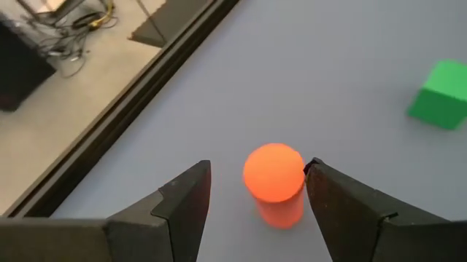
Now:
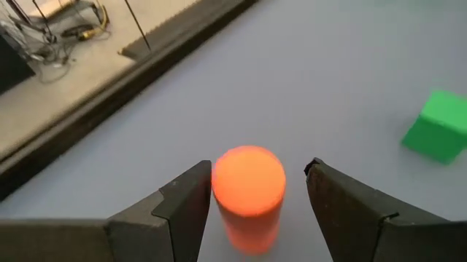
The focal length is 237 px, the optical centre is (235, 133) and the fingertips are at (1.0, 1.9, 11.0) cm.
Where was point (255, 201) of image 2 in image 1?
[279, 190]
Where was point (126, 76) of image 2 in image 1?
[148, 72]
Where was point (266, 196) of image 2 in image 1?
[289, 184]
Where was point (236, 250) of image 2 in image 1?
[270, 226]
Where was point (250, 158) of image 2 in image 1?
[273, 153]
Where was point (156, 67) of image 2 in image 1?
[173, 61]
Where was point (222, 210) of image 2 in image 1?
[254, 198]
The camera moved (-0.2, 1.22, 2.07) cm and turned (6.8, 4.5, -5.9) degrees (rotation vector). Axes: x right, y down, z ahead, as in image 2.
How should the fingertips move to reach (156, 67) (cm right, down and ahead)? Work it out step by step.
Match in image 1: (173, 61)
Lens distortion: small
Without the rotation = (173, 61) rotated by (-6.8, -4.5, 5.9) degrees = (161, 83)
Shift in y = 83 − 67 = 16 px
Pixels from centre = 83 − 133 = -50 px
Depth = (focal length × move down − pixels from centre × move ahead) ÷ shift = (237 × 1.22 − (-50) × 2.07) ÷ 16 = (289.14 − (-103.5)) ÷ 16 = 392.64 ÷ 16 = 24.5 cm
Right of the camera = (x − centre x) × depth ÷ focal length = (156 − 235) × 24.5 ÷ 237 = -8.2 cm
Down from the camera = (y − centre y) × depth ÷ focal length = (67 − 133) × 24.5 ÷ 237 = -6.8 cm
From the fingertips = (right, down, depth) − fingertips = (-8.2, -6.8, 24.5) − (1.0, 1.9, 11.0) = (-9.2, -8.7, 13.5) cm
Between the fingers? no
